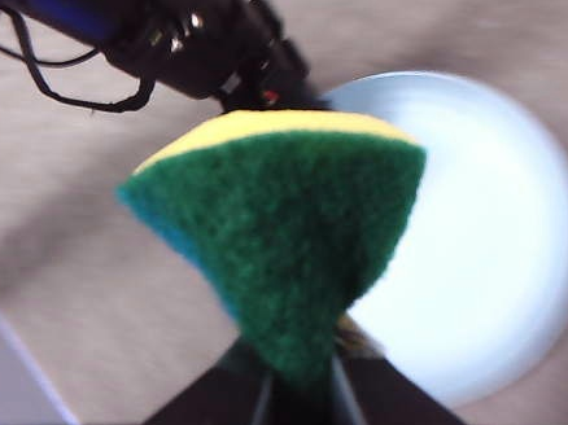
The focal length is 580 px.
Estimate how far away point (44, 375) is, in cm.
40.6
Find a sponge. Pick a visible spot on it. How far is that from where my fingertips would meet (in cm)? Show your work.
Where the fingertips would meet: pixel (300, 315), depth ≈ 13.4 cm
Sponge: pixel (285, 204), depth ≈ 10.1 cm
Ahead = object depth - fingertip depth = 10.1 - 13.4 = -3.3 cm
Right of the fingertips ≈ -0.2 cm
Down from the fingertips ≈ -2.6 cm
Distance = sqrt(ahead^2 + right^2 + down^2) = sqrt((-3.3)^2 + (-0.2)^2 + (-2.6)^2) = 4.2 cm
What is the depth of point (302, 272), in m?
0.105
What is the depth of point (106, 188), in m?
0.463
